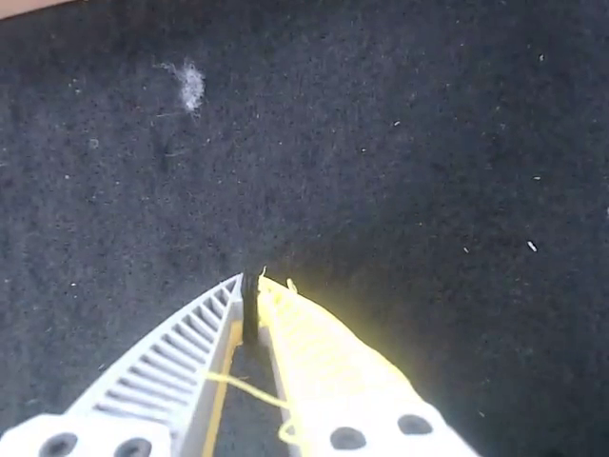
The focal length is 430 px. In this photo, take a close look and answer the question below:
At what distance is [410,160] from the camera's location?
0.438 feet

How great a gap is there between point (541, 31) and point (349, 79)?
2.39 inches

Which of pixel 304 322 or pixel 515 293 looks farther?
pixel 515 293

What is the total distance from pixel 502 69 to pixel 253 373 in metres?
0.119

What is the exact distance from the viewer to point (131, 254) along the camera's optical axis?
137 millimetres

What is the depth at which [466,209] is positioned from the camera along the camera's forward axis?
13.1 centimetres

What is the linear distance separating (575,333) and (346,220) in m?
0.074

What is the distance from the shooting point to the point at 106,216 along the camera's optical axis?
0.139 meters

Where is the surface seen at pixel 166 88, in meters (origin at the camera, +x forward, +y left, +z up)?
(0.141, 0.041, 0.043)

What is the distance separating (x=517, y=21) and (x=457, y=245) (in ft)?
0.237

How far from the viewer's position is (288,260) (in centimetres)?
13.4

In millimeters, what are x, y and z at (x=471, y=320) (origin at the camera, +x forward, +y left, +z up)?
(129, -53, -29)

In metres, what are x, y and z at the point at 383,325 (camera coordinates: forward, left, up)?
(0.130, -0.027, -0.031)

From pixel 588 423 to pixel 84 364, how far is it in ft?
0.498

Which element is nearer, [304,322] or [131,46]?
[304,322]

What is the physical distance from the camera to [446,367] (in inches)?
5.05

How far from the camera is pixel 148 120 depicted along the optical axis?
0.460 feet

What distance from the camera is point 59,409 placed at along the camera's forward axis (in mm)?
136

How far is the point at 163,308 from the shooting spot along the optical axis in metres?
0.135

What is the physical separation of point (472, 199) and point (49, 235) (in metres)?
0.133

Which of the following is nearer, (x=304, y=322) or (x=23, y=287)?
(x=304, y=322)
